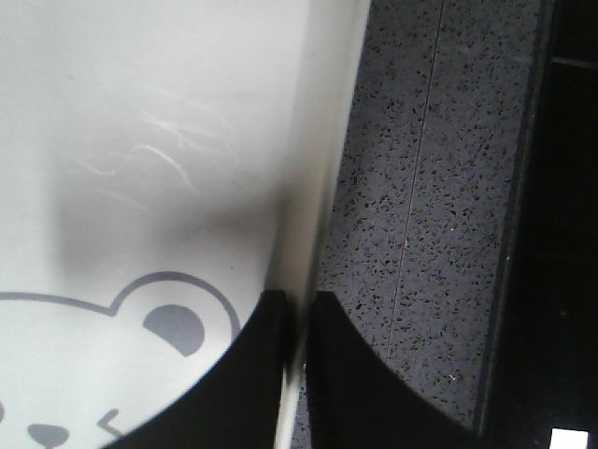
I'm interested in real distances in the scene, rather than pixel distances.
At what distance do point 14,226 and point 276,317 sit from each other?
0.09 meters

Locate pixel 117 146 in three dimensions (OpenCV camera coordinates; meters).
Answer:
(-0.054, -0.018, 0.136)

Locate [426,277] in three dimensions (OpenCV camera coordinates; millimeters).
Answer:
(69, 38, 252)

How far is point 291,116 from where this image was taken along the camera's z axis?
0.14 meters

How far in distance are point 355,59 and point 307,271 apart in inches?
2.88

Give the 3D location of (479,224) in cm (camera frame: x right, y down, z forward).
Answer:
(9.7, 0.8, 25.2)

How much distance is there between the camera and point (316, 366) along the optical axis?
91mm

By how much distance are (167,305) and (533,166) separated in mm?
202

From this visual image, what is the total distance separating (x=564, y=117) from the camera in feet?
0.81

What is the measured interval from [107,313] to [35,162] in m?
0.05

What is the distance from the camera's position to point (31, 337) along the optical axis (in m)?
0.14

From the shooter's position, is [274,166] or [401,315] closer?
[274,166]

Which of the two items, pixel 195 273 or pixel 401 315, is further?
pixel 401 315

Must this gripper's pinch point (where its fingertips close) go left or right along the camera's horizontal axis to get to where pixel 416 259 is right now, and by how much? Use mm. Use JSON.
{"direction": "right", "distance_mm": 63}

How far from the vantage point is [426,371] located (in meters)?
0.26

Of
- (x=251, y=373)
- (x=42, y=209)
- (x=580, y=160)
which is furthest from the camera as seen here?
(x=580, y=160)

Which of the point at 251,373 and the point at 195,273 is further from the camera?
the point at 195,273

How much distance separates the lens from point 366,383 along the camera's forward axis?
0.247 ft

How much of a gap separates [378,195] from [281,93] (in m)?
0.13

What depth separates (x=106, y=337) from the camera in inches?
5.71

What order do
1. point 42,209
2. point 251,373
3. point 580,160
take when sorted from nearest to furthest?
point 251,373, point 42,209, point 580,160

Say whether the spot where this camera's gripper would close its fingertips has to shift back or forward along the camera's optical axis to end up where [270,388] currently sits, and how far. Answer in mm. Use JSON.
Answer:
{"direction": "back", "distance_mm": 47}

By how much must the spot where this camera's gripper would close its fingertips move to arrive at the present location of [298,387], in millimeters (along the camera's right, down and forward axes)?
(-1, 17, 2)

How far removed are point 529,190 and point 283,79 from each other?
17.3cm

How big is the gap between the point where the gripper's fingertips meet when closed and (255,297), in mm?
31

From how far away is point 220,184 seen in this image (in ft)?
0.46

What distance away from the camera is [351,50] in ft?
0.48
